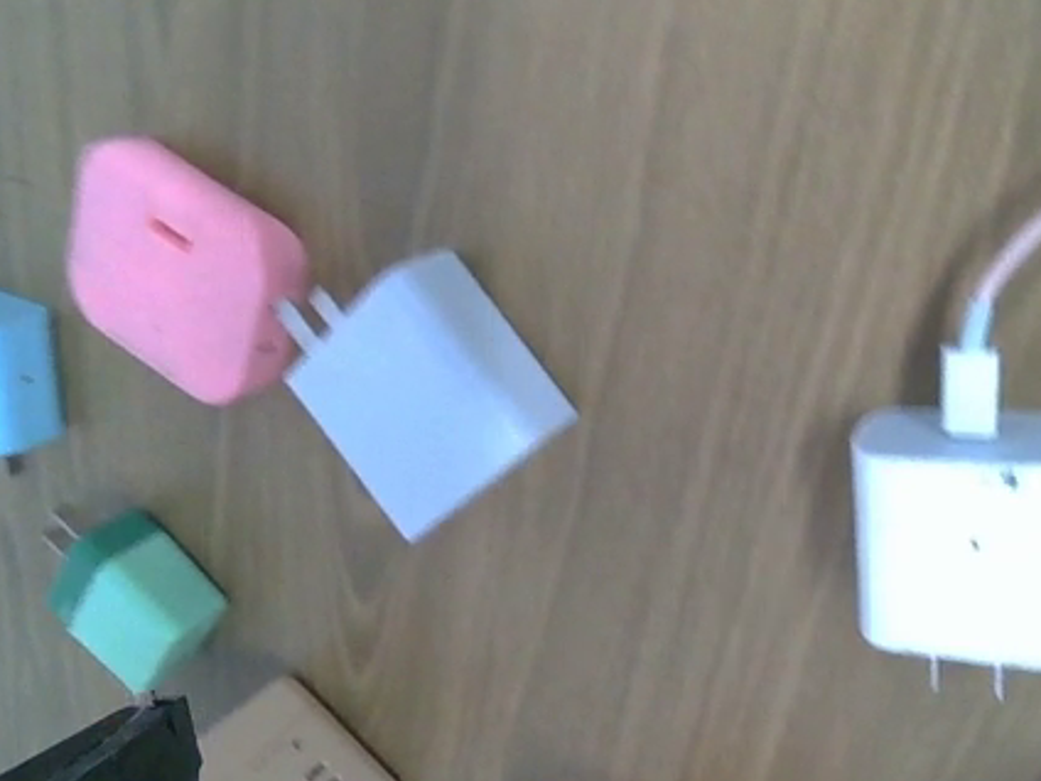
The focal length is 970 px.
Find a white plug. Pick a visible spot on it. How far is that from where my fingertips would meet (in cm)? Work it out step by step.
Where the fingertips would meet: at (639, 761), depth ≈ 9.5 cm
White plug: at (971, 492), depth ≈ 17.3 cm
Forward = object depth - fingertip depth = 17.3 - 9.5 = 7.8 cm
Right of the fingertips ≈ 6.0 cm
Down from the fingertips ≈ -2.0 cm
Total distance = √(forward² + right² + down²) = √(7.8² + 6.0² + (-2.0)²) = 10.0 cm
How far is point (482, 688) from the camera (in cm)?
28.0
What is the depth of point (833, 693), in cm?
23.3
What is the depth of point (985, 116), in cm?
17.7
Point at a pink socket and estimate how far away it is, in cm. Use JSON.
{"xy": [180, 268], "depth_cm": 25.0}
